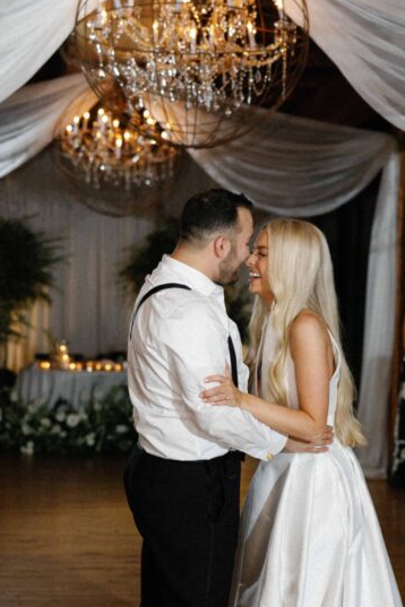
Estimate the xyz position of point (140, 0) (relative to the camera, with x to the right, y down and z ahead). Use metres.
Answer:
(-0.27, -1.32, 5.63)

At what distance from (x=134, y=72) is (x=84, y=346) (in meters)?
8.52

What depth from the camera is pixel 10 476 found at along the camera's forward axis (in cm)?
938

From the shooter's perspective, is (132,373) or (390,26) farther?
(390,26)

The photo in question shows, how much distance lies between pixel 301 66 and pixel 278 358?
2.40 meters

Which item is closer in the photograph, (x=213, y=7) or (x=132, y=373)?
(x=132, y=373)

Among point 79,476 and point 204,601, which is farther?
point 79,476

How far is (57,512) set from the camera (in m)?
7.76

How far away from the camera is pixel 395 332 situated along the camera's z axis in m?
9.53

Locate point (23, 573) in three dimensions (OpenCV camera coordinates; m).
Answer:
(-0.84, 1.27, 5.96)

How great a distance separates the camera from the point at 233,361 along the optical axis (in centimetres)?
308

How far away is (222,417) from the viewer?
9.51 ft

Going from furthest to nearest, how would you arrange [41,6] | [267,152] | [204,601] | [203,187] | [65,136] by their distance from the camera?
[203,187] > [65,136] > [267,152] > [41,6] > [204,601]

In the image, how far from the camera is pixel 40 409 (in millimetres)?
11161

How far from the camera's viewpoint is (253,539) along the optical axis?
326cm

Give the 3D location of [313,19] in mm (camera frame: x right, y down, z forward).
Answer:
(435, -1105, 5008)

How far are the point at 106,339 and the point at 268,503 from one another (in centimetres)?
1100

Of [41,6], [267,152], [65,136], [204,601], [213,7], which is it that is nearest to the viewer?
[204,601]

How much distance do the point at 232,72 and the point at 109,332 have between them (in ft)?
28.1

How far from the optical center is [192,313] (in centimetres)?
296

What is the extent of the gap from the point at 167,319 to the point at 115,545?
3921mm

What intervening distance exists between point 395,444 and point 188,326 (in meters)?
6.46

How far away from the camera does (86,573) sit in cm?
597
